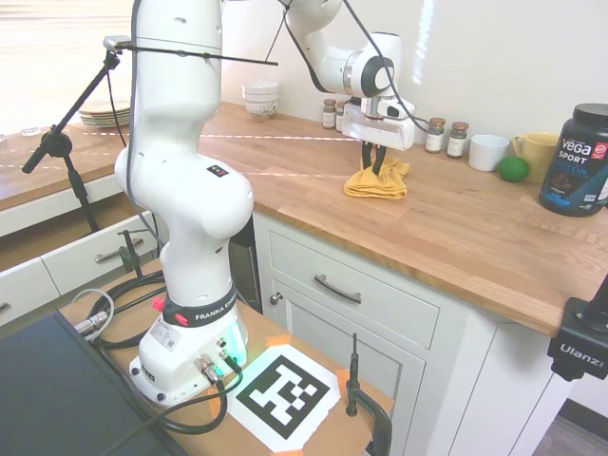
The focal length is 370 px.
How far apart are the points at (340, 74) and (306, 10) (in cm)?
21.3
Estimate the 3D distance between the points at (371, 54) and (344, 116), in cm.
21.9
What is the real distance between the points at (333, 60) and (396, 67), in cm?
15.0
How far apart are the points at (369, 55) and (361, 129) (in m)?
0.22
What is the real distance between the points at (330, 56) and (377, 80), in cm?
12.3
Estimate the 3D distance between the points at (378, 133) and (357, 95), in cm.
14.8
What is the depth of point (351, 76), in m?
0.80
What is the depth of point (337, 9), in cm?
63.3
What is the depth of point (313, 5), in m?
0.60
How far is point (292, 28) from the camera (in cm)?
70.7
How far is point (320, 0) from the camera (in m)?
0.60
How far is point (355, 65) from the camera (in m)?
0.79
